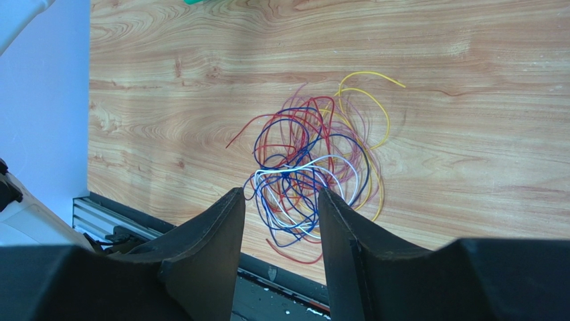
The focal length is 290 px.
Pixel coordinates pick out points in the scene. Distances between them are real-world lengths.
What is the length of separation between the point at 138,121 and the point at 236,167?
0.882ft

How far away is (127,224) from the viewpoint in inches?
24.09

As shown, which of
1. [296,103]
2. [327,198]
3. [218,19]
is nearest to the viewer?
[327,198]

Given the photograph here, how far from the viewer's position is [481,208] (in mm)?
280

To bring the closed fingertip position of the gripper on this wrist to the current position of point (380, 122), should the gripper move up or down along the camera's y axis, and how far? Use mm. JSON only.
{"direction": "up", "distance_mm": 58}

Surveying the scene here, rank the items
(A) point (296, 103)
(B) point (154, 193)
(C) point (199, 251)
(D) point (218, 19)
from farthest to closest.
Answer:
(B) point (154, 193), (D) point (218, 19), (A) point (296, 103), (C) point (199, 251)

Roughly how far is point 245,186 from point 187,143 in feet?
0.470

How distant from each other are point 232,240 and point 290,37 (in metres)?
0.336

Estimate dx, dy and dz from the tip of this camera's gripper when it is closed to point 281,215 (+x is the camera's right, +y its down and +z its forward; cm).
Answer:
(0.0, 6.3, 25.6)

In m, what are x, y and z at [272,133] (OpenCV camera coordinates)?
(-0.012, -0.035, 0.406)

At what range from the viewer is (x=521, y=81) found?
25.9 cm

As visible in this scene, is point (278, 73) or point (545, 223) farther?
point (278, 73)

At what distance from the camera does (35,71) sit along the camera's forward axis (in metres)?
0.633

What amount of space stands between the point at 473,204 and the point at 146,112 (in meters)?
0.552

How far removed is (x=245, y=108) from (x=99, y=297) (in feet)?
1.327

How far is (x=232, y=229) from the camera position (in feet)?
0.364

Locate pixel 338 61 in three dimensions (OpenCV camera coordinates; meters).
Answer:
(0.069, -0.119, 0.351)

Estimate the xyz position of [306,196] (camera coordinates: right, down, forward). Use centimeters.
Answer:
(3.2, 5.1, 38.1)

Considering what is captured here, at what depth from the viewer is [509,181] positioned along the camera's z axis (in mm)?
267

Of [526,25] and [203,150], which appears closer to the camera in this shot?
[526,25]

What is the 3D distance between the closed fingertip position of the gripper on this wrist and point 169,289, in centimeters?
9.7

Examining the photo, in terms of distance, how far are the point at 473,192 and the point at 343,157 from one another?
0.451ft

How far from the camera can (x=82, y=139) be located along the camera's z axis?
73.0 cm

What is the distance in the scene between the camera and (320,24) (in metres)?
0.360

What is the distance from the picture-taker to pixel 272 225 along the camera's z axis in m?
0.412

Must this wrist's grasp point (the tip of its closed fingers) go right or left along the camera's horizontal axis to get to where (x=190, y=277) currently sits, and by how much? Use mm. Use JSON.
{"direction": "left", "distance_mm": 20}

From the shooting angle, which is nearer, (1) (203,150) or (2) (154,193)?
(1) (203,150)
